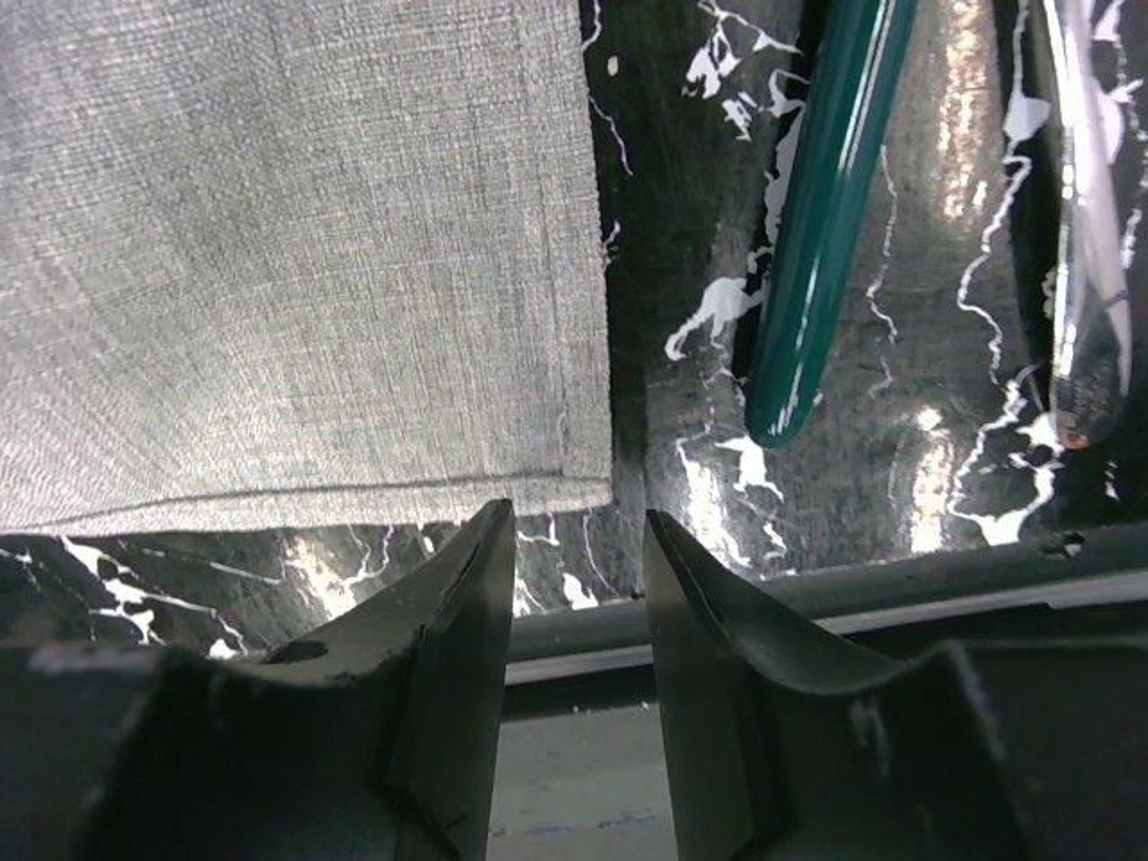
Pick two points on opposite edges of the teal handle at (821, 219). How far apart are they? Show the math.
True size ≈ 1.2 cm
Opposite edges: (784, 210), (857, 228)
Apparent size = √((857 − 784)² + (228 − 210)²) = 75 px
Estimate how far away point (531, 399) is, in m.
0.15
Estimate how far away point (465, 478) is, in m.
0.16
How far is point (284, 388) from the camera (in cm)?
14.4
